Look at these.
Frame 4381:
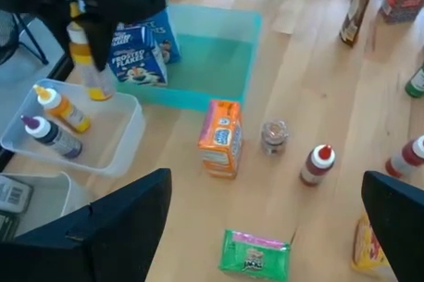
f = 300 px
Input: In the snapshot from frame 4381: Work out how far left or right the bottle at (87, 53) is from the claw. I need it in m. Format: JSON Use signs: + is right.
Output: {"right_m": -0.178}
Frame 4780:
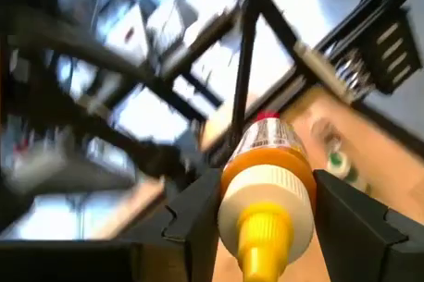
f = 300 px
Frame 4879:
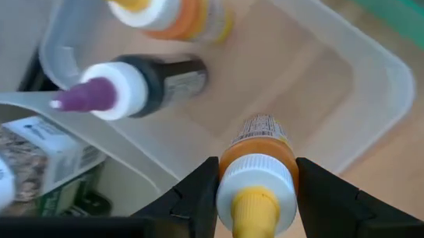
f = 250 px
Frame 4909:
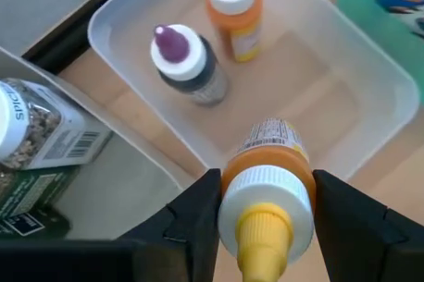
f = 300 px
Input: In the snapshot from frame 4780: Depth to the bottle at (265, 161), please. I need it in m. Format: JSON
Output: {"value_m": 0.099}
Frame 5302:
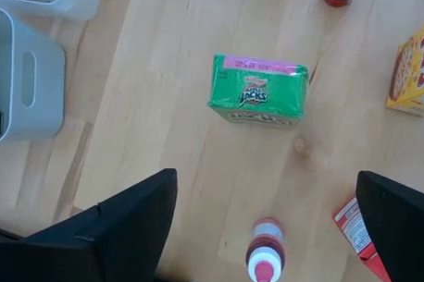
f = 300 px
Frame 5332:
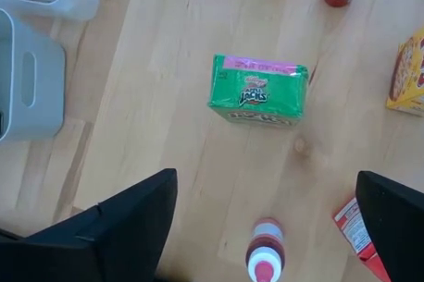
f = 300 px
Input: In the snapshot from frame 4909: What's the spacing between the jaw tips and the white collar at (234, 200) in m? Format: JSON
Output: {"value_m": 0.030}
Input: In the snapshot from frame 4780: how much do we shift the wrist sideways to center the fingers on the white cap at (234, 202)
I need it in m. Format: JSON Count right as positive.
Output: {"right_m": -0.011}
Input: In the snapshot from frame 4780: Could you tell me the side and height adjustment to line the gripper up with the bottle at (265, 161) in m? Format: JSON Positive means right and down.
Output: {"right_m": -0.001, "down_m": -0.012}
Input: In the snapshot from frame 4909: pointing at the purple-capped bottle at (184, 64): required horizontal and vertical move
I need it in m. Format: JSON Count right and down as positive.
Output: {"right_m": -0.038, "down_m": -0.035}
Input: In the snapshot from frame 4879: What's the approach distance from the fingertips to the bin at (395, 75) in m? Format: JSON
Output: {"value_m": 0.027}
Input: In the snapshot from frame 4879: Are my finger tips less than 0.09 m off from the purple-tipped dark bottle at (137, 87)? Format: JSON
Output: {"value": true}
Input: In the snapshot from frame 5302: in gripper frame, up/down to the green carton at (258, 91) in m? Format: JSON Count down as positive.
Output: {"down_m": -0.007}
